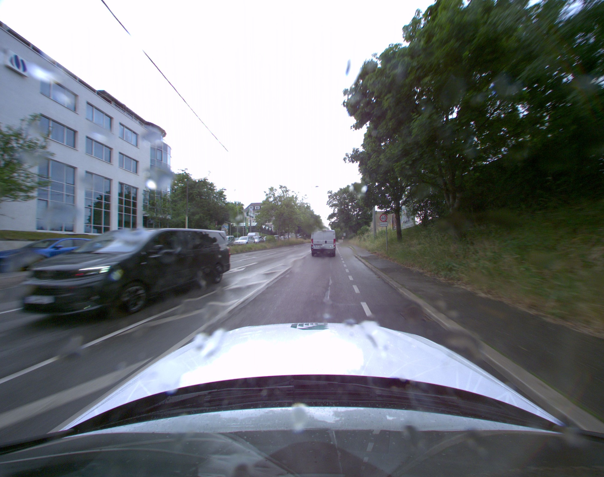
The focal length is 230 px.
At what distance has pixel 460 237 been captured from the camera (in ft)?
31.9

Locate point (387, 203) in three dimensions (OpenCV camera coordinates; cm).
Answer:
(628, -257, 1751)

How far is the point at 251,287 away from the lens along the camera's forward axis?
22.4 ft

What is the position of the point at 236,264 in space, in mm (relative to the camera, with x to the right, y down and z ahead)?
(-4050, 1544, 13082)

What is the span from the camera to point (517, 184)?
822 cm

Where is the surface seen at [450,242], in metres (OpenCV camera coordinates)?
(6.28, 0.24, 9.85)

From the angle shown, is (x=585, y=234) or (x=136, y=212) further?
(x=136, y=212)

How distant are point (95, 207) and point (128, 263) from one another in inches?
1009

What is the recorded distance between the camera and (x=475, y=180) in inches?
437

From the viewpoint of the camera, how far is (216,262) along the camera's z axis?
7789mm

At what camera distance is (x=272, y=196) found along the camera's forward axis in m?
40.8

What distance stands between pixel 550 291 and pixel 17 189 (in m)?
24.4

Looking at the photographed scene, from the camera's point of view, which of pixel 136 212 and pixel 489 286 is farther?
pixel 136 212

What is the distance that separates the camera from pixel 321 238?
59.2 feet

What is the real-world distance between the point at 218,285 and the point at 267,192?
121 ft

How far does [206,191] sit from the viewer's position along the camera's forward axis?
4236 centimetres

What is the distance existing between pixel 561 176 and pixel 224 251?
10.7m

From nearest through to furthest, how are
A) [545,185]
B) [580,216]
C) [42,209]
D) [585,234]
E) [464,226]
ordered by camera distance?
1. [585,234]
2. [580,216]
3. [545,185]
4. [464,226]
5. [42,209]

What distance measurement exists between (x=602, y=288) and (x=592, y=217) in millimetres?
3371

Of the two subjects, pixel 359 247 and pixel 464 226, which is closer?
pixel 464 226

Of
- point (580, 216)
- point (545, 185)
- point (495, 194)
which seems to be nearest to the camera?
point (580, 216)

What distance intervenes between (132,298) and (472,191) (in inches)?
559

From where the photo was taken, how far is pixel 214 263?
762 cm
